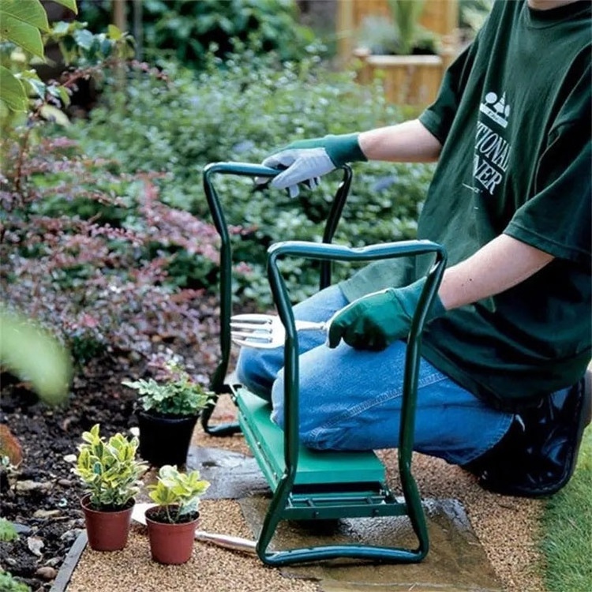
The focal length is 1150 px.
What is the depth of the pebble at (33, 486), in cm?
294.1
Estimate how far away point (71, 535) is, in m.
2.71
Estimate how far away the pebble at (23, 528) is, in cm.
271.5
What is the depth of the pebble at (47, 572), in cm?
252.7
